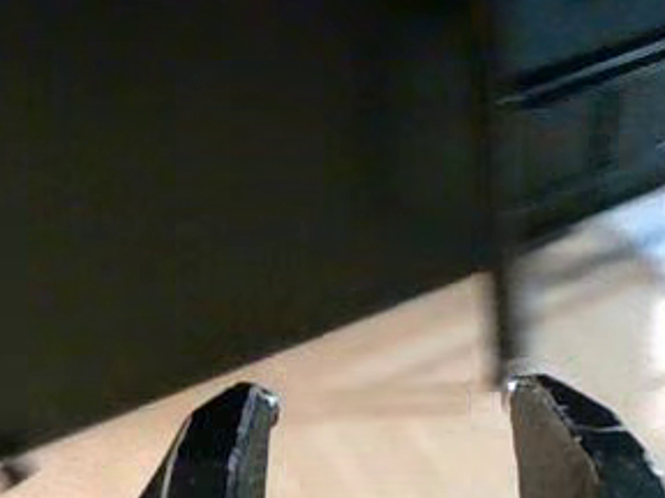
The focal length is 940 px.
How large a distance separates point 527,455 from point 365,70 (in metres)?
0.78

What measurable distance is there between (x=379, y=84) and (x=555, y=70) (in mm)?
167

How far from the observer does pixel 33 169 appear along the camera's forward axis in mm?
816

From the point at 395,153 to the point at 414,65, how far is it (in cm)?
9.4

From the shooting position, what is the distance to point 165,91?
81.7 centimetres

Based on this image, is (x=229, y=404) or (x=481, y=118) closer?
(x=229, y=404)

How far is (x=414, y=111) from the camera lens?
0.92 metres

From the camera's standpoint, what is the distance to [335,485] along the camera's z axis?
37.79 inches

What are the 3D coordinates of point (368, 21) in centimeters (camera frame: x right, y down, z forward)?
(3.1, -19.8, 84.2)

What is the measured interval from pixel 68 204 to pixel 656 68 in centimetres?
57.2

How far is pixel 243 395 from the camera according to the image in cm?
9.7

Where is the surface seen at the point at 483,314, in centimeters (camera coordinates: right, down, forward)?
(17.4, 7.7, 108.9)

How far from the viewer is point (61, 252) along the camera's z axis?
86.6cm

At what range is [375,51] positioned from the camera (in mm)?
860

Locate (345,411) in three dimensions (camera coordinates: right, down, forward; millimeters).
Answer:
(13, 179, 1021)

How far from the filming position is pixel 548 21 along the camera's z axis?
0.87m

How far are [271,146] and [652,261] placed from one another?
51.3cm

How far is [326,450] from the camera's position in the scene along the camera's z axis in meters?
0.99

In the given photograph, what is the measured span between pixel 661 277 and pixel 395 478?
0.41 meters
